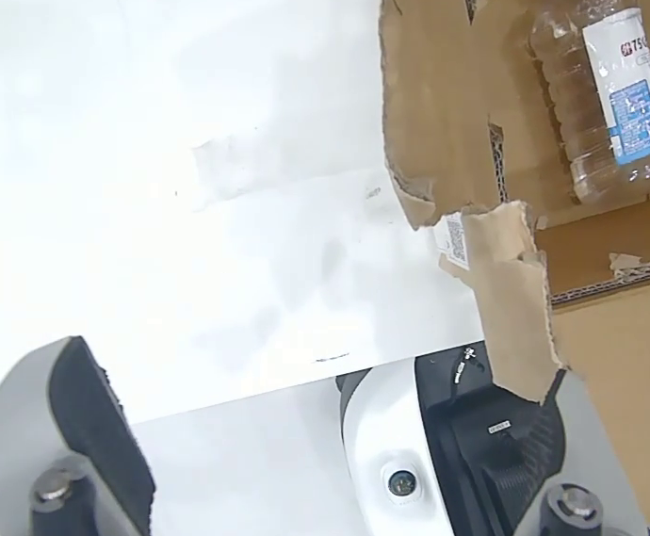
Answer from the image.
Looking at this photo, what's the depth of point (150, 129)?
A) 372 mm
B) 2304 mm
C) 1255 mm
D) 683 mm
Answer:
A)
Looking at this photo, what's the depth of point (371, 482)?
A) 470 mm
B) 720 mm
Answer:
B)
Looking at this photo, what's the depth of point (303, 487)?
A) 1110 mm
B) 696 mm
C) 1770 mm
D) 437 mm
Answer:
A)
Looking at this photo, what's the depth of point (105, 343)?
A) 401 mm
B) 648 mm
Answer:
A)
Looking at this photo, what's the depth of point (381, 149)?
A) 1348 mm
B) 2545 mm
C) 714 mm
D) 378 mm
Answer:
D)
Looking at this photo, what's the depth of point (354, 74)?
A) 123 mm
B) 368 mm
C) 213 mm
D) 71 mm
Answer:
B)
